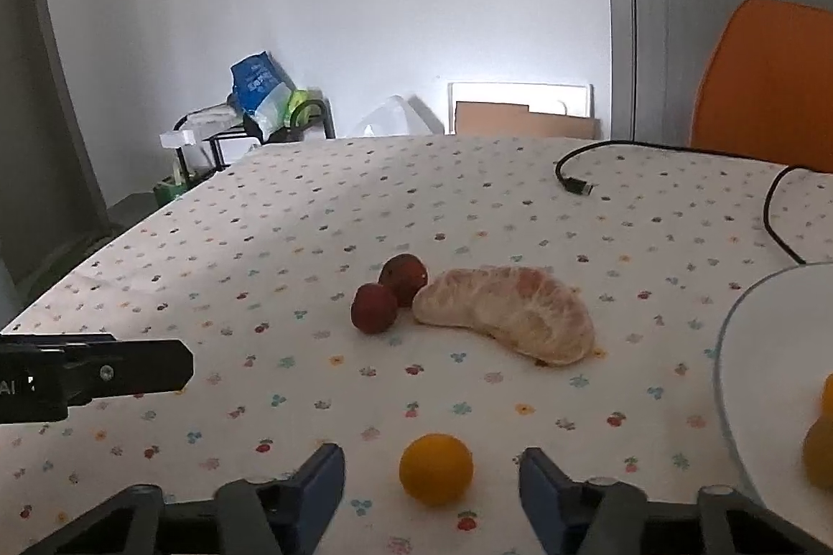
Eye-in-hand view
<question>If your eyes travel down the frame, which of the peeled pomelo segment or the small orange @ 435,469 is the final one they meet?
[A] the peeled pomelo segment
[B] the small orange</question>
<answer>[B] the small orange</answer>
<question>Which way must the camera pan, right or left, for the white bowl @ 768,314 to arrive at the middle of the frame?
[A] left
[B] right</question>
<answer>[B] right</answer>
